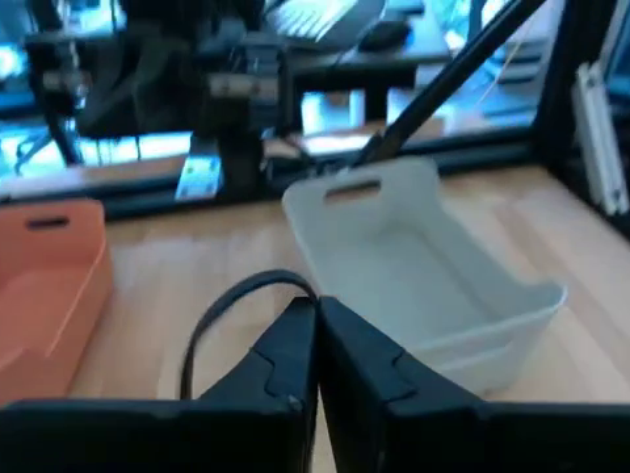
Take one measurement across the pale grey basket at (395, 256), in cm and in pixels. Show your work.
Real size ≈ 20.9 cm
Edges: (310, 180), (537, 339)
Size in pixels = √((537 - 310)² + (339 - 180)²) = 277 px
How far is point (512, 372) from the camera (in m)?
0.28
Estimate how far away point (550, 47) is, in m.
0.43
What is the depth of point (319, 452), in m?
0.27
